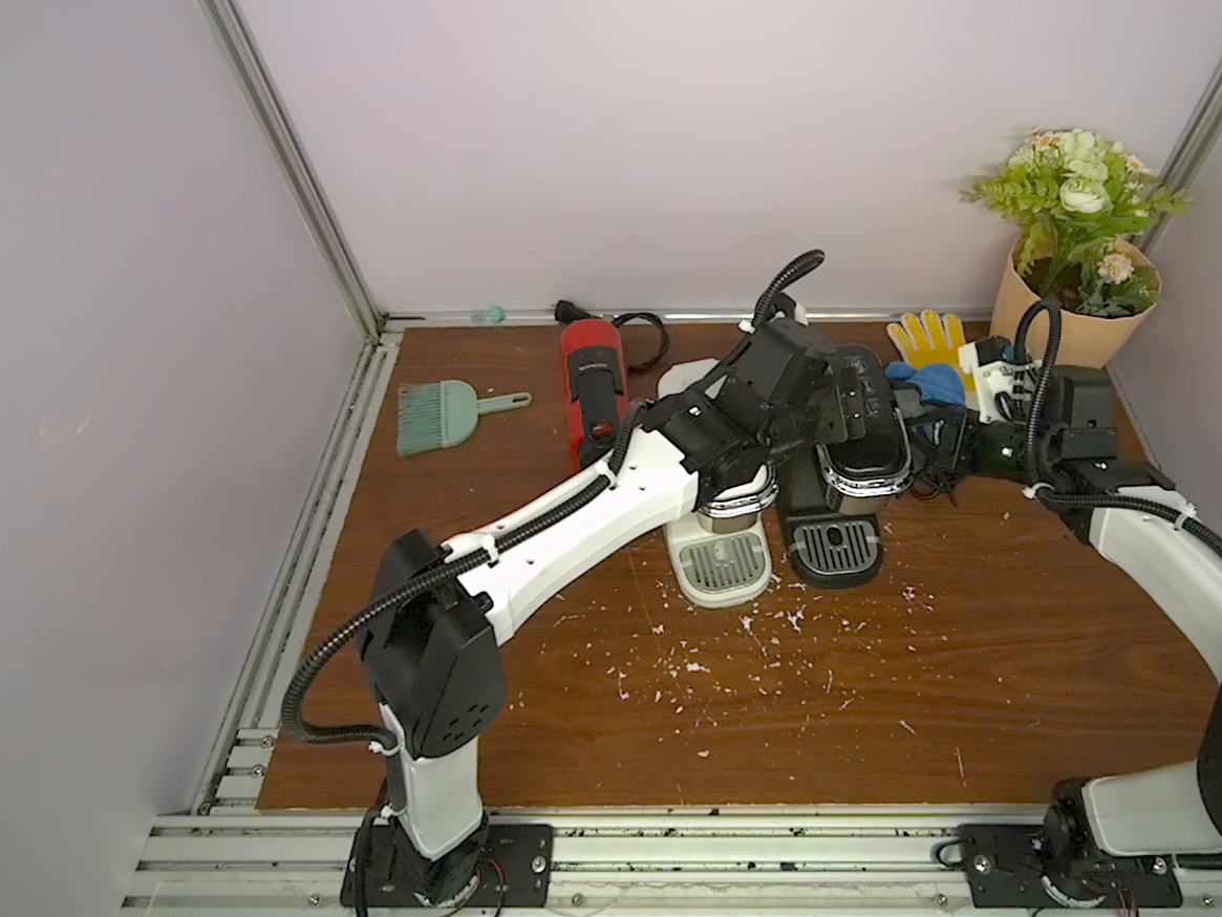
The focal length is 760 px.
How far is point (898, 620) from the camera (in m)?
0.911
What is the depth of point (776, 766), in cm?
81.0
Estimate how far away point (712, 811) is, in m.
0.798
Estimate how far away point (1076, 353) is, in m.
1.026
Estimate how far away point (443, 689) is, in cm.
45.2
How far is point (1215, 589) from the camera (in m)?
0.500
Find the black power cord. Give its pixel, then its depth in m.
(563, 311), 1.242 m
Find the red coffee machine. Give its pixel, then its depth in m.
(596, 364), 0.913 m
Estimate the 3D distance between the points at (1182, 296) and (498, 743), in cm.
104.3
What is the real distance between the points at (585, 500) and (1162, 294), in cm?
88.4
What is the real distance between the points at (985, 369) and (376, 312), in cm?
96.0
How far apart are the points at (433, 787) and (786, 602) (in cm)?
47.8
